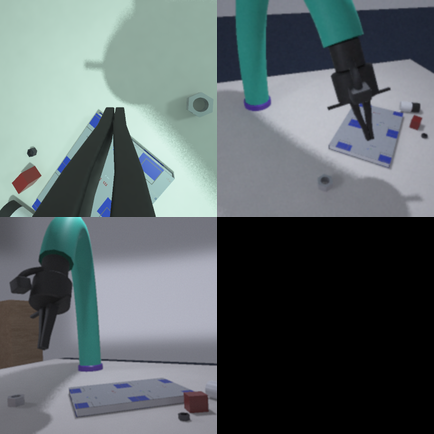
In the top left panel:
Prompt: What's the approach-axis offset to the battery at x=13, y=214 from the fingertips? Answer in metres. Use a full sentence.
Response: Looking down the gripper's axis, the fingertips are behind the battery at x=13, y=214 by 0.056 metres.

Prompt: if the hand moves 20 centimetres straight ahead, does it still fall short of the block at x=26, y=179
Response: No.

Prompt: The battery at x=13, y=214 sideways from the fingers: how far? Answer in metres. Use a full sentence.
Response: Taken left-right from the claw, the battery at x=13, y=214 is located 0.215 metres left.

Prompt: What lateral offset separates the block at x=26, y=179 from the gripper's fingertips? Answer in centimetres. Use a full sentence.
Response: The horizontal offset in the image from the tool tip to the block at x=26, y=179 is 18.4 centimetres left.

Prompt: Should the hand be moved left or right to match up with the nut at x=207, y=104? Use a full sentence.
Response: Aligning the TCP with the nut at x=207, y=104 requires a shift to the right.

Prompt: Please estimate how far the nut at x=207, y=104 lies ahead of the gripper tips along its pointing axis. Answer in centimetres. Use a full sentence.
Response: The approach-axis offset between the TCP and the nut at x=207, y=104 is 7.4 centimetres.

